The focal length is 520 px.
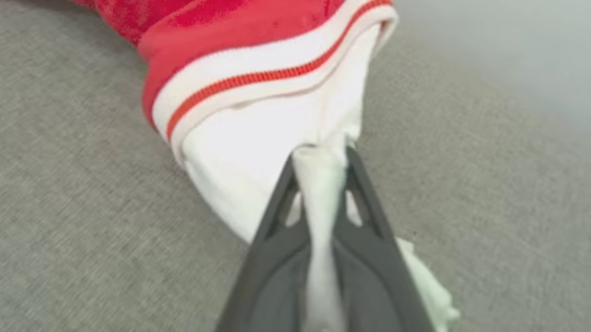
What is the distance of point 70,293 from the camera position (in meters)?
0.158

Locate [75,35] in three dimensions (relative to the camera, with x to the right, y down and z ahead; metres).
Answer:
(-0.093, -0.056, 0.217)

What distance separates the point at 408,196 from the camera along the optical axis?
212mm

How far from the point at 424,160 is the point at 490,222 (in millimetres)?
38

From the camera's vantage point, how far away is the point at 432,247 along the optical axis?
201mm

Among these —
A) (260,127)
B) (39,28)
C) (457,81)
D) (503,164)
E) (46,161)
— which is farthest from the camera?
(457,81)

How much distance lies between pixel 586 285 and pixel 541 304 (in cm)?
2.8

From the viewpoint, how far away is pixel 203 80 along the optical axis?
0.443 feet

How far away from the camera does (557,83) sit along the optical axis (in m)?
0.416

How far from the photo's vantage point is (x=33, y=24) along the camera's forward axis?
0.702ft

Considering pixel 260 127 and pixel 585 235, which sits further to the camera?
pixel 585 235

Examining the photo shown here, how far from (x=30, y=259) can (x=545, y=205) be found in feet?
0.691

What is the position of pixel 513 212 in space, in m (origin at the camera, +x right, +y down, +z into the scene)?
(0.097, 0.020, 0.225)

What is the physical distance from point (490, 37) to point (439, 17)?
0.047 meters

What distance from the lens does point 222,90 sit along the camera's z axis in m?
0.133

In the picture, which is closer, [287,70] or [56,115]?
[287,70]

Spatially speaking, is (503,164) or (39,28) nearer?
(39,28)

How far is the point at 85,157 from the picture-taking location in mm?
184

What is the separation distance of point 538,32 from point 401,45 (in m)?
0.182

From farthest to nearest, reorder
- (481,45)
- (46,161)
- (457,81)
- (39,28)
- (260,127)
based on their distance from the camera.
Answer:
(481,45) → (457,81) → (39,28) → (46,161) → (260,127)

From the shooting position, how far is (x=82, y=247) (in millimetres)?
166

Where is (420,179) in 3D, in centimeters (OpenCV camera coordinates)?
(5.4, 0.6, 22.0)

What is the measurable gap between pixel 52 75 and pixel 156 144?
0.051 m
